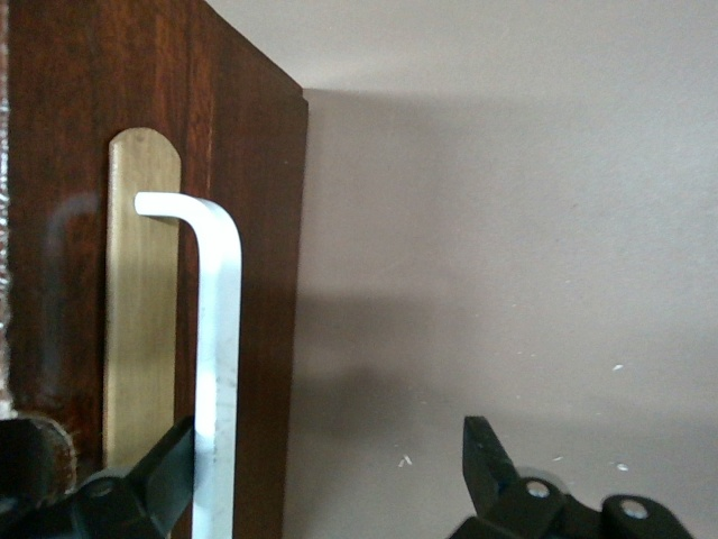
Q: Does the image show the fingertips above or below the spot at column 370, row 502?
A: above
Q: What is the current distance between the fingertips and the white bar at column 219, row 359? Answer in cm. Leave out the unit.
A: 6
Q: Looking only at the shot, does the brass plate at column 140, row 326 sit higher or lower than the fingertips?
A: higher
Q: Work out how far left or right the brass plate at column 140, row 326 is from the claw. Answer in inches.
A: left 3
